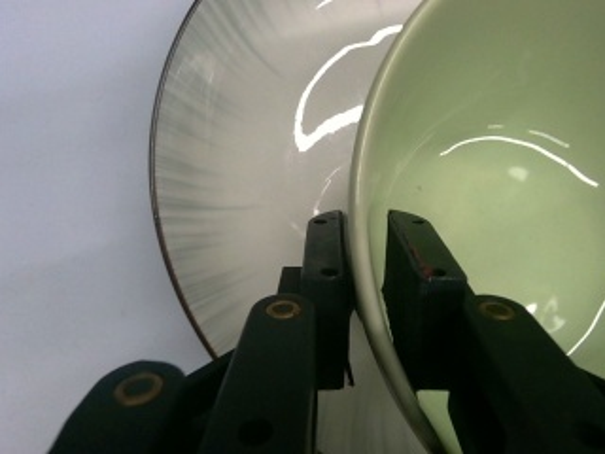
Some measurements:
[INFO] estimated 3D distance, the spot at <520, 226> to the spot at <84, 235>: 14 cm
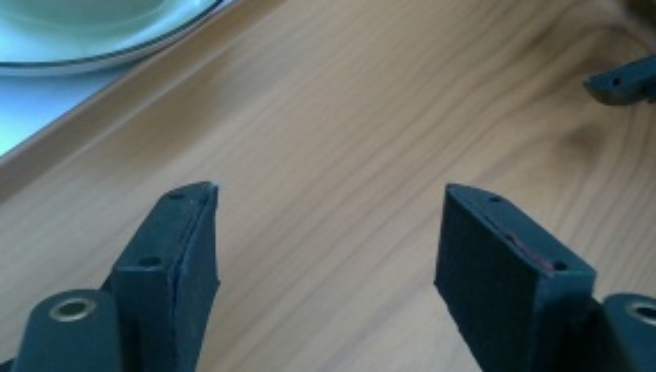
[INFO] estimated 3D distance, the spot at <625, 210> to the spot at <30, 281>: 24 cm
